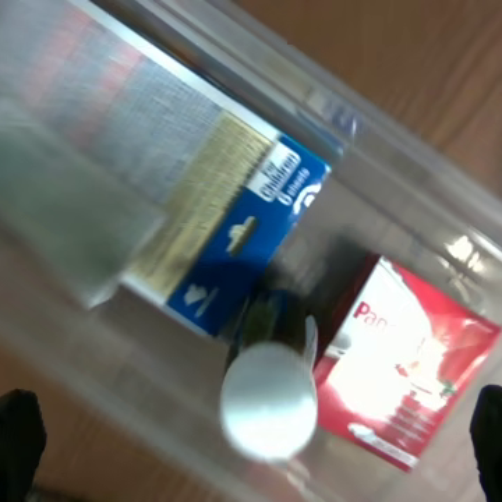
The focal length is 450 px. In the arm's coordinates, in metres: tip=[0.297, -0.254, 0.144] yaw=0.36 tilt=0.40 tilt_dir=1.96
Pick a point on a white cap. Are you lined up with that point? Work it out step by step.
White cap: pixel (268, 391)
Spot straight below the gripper: (243, 353)
Offset right in the image ≈ 0.007 m
Offset up in the image ≈ -0.010 m
Image right, in the arm's axes = (cos(yaw), sin(yaw)) = (cos(0.36), sin(0.36)) = (0.936, 0.352)
Image up, in the arm's axes = (-sin(yaw), cos(yaw)) = (-0.352, 0.936)
Move = offset right × image right + offset up × image up = 0.007 × (0.936, 0.352) + (-0.010) × (-0.352, 0.936) = (0.010, -0.007) m
New position = tip + move = (0.297, -0.254) + (0.010, -0.007) = (0.307, -0.261) m
Length of the move = √(0.010² + (-0.007)²) = 0.012 m
Lined up (within 0.02 m)? 0.012 < 0.02, so yes
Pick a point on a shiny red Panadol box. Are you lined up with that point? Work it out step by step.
Shiny red Panadol box: pixel (405, 356)
Spot straight below the gripper: (243, 353)
Offset right in the image ≈ 0.075 m
Offset up in the image ≈ -0.022 m
Image right, in the arm's axes = (cos(yaw), sin(yaw)) = (cos(0.36), sin(0.36)) = (0.936, 0.352)
Image up, in the arm's axes = (-sin(yaw), cos(yaw)) = (-0.352, 0.936)
Move = offset right × image right + offset up × image up = 0.075 × (0.936, 0.352) + (-0.022) × (-0.352, 0.936) = (0.078, 0.006) m
New position = tip + move = (0.297, -0.254) + (0.078, 0.006) = (0.375, -0.248) m
Length of the move = √(0.078² + 0.006²) = 0.078 m
Lined up (within 0.02 m)? 0.078 ≥ 0.02, so no
